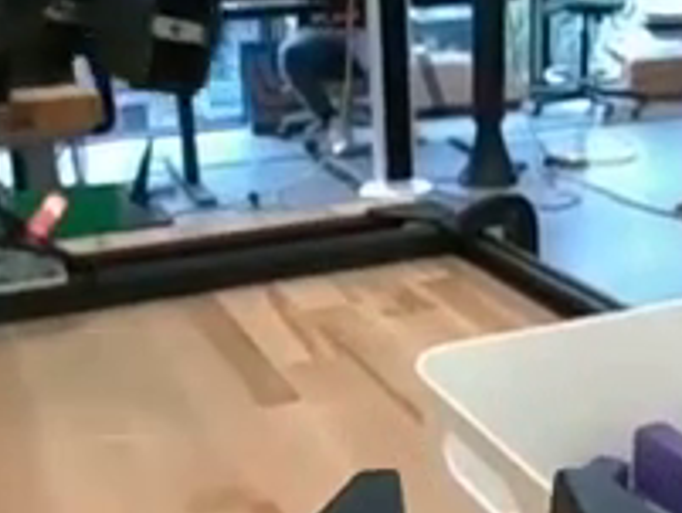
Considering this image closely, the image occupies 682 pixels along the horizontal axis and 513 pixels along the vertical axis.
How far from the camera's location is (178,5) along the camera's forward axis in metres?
0.57

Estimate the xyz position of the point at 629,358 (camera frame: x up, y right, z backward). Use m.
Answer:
(-0.043, 0.121, -0.457)

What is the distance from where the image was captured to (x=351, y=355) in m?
0.64

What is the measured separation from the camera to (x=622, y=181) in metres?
4.31

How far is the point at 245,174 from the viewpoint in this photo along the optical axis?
15.341 feet

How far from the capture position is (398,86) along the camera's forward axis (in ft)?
14.17

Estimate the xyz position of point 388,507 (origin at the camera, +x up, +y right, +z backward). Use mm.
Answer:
(-22, 4, -95)

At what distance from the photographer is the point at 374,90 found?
4317mm

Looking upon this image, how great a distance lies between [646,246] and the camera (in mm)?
3629

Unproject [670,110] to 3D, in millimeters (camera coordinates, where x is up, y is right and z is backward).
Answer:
(704, 1601, -5347)

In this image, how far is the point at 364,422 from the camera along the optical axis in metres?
0.56

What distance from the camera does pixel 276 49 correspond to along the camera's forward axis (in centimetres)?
476.4

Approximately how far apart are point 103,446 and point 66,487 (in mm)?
41
